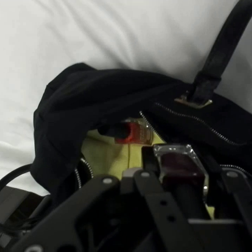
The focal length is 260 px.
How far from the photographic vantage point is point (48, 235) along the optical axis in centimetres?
8.6

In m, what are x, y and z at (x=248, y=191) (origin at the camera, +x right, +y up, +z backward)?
(0.051, -0.027, -0.106)

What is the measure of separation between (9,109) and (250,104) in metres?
0.328

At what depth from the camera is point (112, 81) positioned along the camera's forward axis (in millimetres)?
226

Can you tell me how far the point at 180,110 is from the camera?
23.3 cm

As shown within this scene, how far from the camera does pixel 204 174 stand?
13.4 centimetres

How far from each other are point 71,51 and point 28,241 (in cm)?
27.1

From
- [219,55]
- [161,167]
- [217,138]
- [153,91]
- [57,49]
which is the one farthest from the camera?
[57,49]

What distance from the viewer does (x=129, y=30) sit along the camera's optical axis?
29.1 cm

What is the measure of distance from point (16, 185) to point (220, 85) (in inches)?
13.16

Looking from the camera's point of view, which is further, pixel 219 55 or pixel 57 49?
pixel 57 49

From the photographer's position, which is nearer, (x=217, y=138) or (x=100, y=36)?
(x=217, y=138)

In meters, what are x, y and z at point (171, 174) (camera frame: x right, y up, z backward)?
(0.023, -0.025, -0.130)

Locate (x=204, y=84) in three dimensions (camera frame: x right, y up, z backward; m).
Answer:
(0.058, 0.031, -0.191)

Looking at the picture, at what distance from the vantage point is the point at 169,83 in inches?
8.73

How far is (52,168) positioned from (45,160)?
1.1 centimetres

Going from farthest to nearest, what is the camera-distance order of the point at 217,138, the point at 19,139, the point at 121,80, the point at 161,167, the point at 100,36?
1. the point at 19,139
2. the point at 100,36
3. the point at 217,138
4. the point at 121,80
5. the point at 161,167

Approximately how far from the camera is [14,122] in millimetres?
390

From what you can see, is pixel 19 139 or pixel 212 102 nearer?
pixel 212 102

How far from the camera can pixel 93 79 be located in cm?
23.7

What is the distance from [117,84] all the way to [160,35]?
0.100 meters

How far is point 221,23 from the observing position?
0.265 meters

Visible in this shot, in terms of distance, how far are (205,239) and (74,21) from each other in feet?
0.931
